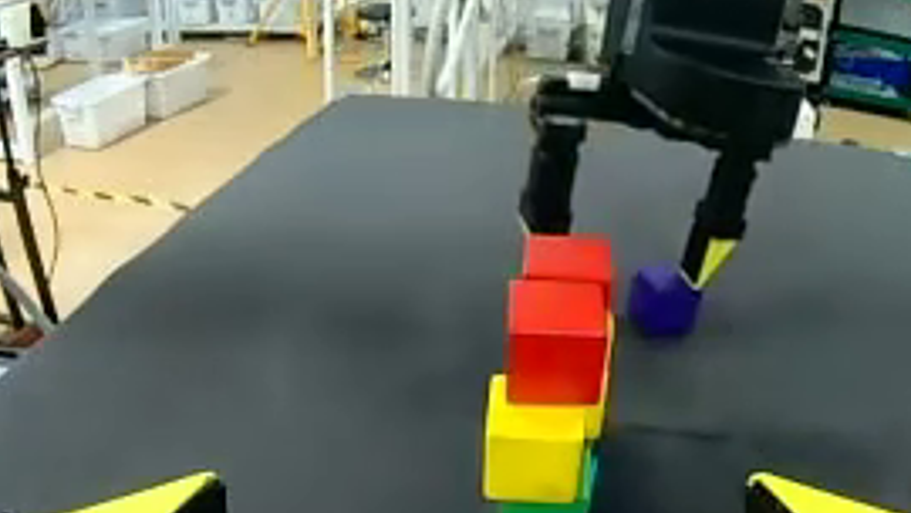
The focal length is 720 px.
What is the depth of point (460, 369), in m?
0.377
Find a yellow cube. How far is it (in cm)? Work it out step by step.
Position in the image: (531, 443)
Edges: (487, 437), (584, 449)
Size in the image = √((584 - 487)² + (449 - 437)²) = 98 px
Physical size ≈ 3.0 cm
Distance from the camera = focal length × physical size / size in the image = 720 × 3.0 / 98 = 22.0 cm
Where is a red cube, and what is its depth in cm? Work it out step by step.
Position in the image: (551, 318)
Edges: (558, 281), (558, 403)
Size in the image = 403 - 281 = 122 px
Physical size ≈ 3.9 cm
Distance from the camera = focal length × physical size / size in the image = 720 × 3.9 / 122 = 23.0 cm
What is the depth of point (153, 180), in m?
2.511
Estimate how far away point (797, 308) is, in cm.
44.1
